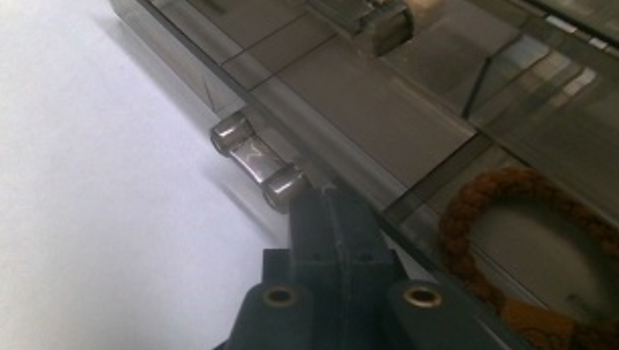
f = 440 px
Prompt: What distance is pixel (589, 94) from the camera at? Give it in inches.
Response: 3.0

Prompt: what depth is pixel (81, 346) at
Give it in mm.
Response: 115

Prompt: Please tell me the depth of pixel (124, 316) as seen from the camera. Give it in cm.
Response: 11.9

